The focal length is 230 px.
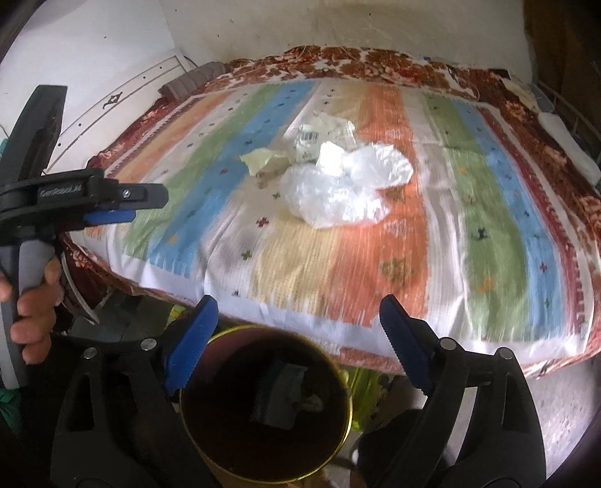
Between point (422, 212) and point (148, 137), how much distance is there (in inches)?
37.21

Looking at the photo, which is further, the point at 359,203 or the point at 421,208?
the point at 421,208

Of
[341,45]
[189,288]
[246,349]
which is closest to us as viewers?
[189,288]

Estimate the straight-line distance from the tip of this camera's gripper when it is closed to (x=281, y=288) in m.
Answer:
0.152

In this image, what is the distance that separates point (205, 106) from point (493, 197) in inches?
38.55

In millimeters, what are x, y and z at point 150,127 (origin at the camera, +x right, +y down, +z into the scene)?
(-656, -487, 782)

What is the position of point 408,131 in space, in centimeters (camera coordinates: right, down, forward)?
(25.4, -24.5, 45.3)

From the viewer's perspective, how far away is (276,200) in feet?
1.195

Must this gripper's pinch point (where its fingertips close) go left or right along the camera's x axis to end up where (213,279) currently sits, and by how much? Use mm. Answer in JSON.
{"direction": "left", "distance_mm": 119}

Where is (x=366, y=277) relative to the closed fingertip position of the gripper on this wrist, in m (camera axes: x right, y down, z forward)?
(0.081, 0.012, 0.136)

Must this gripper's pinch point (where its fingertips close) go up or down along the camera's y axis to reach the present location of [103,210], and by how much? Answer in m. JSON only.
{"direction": "up", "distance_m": 0.062}

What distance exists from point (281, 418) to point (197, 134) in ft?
2.555

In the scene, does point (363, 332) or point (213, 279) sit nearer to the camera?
point (363, 332)

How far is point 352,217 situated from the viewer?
26.6 centimetres

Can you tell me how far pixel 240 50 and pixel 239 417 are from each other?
1635 mm

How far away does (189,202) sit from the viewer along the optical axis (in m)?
0.402

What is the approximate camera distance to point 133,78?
32.40 inches

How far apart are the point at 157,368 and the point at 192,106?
1.053 metres

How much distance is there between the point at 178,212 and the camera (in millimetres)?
390

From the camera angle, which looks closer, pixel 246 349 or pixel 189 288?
pixel 189 288

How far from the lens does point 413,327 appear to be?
0.085 metres

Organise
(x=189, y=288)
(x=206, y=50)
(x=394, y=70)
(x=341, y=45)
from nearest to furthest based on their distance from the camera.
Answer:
1. (x=189, y=288)
2. (x=394, y=70)
3. (x=341, y=45)
4. (x=206, y=50)

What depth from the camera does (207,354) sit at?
30.1 cm

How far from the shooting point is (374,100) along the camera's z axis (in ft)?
1.892

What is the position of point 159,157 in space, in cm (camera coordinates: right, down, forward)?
(-40.7, -23.4, 56.0)

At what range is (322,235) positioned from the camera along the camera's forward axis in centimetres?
30.8

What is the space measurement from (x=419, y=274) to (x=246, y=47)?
1.448 metres
